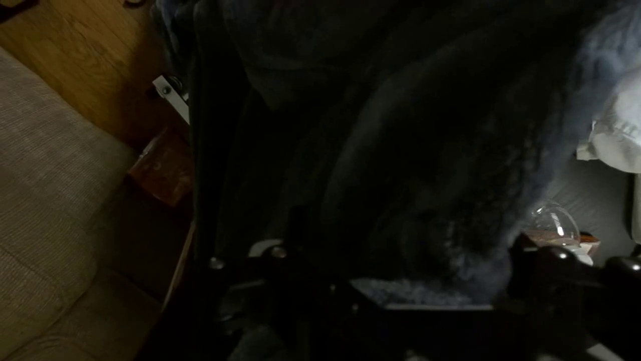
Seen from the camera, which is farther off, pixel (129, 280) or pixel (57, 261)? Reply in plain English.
The more distant is pixel (129, 280).
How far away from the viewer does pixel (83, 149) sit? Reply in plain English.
I'd say 71.2 cm.
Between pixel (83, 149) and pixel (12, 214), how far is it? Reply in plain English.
~27.1 cm
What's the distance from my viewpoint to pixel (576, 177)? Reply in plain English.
46.8 cm or so.
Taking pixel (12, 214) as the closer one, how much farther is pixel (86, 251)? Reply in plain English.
Looks like 7.3 cm.
